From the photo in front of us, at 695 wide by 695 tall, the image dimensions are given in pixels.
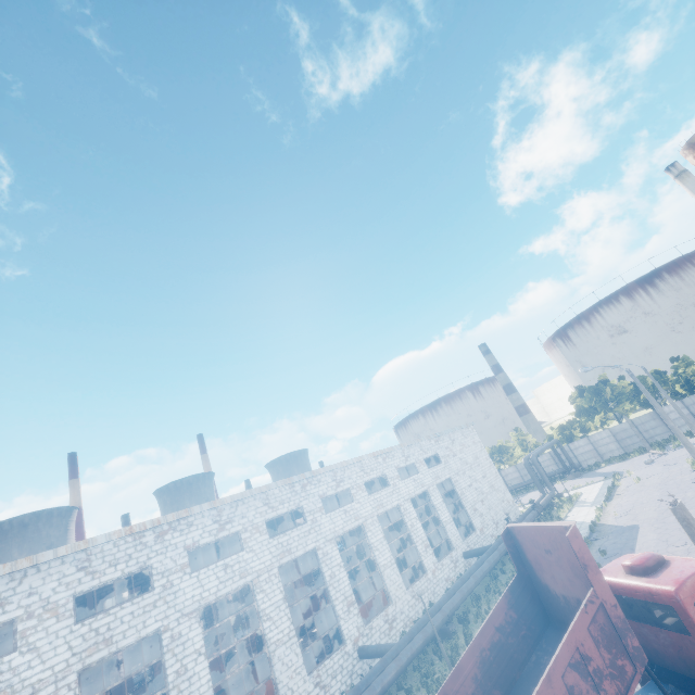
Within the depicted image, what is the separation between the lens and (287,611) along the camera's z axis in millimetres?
18609

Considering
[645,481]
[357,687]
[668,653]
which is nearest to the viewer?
[668,653]

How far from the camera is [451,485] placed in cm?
3516

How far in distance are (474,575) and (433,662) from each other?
7163 mm

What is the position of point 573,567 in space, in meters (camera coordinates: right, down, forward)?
(5.60, 5.44, 8.59)

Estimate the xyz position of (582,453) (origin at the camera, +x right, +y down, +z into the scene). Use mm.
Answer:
(34166, 15387, 50500)

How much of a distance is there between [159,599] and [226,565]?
128 inches

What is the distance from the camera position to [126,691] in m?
38.6

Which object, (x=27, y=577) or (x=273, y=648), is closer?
(x=27, y=577)

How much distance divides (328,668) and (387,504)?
432 inches

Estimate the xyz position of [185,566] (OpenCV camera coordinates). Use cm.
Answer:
(-787, 1061, 1684)

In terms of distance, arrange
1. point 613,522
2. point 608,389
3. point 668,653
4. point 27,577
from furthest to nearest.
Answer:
point 608,389, point 613,522, point 27,577, point 668,653

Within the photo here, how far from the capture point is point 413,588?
80.8 feet

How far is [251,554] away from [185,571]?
3.49 m

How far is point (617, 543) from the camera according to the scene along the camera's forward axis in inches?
852

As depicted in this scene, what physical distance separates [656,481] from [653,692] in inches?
1144

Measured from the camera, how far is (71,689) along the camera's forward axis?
12.6 meters

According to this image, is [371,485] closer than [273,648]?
No

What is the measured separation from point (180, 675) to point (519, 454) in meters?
58.8

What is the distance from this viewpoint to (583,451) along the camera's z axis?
165 ft

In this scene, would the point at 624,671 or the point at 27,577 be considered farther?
the point at 27,577

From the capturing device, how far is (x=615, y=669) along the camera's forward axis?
7105 millimetres

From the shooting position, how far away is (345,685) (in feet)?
60.5
